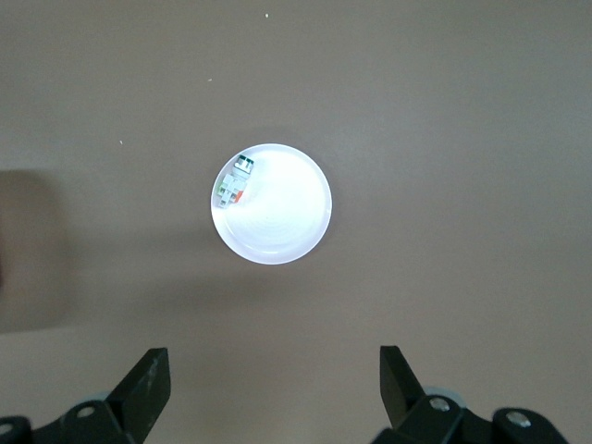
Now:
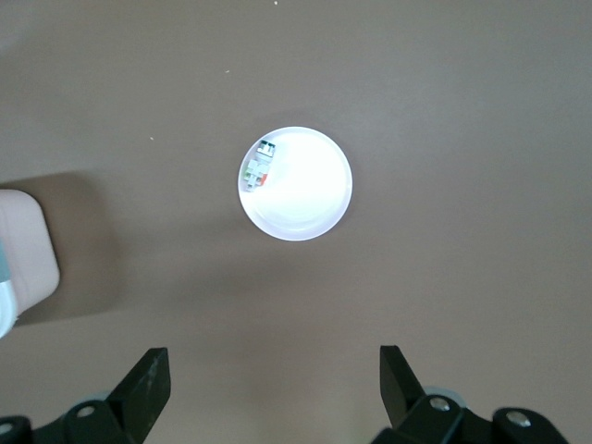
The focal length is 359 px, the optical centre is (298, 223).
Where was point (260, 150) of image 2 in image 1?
[237, 165]
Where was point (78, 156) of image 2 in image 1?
[35, 154]
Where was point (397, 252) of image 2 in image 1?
[373, 282]
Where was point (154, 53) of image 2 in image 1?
[132, 52]
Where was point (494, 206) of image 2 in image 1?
[473, 242]
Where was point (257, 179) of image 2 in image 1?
[232, 196]
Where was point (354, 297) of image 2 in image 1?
[325, 327]
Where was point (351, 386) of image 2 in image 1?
[315, 422]
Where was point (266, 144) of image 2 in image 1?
[245, 160]
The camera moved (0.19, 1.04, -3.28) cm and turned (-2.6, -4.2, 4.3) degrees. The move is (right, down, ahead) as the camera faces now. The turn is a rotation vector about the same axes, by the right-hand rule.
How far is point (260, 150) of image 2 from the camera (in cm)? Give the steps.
Match in image 1: (237, 165)
Lens distortion: small
With the camera's turn undone = (237, 165) rotated by (2.6, 4.2, -4.3) degrees = (259, 153)
Shift in y = 153 − 150 = 3 px, too small to triangulate
Depth ≈ 56.1 cm
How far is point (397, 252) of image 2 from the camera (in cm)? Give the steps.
Match in image 1: (373, 282)
Lens distortion: small
With the camera's turn undone = (373, 282) rotated by (2.6, 4.2, -4.3) degrees = (404, 259)
Shift in x = 404 − 397 = 7 px, too small to triangulate
Depth ≈ 60.6 cm
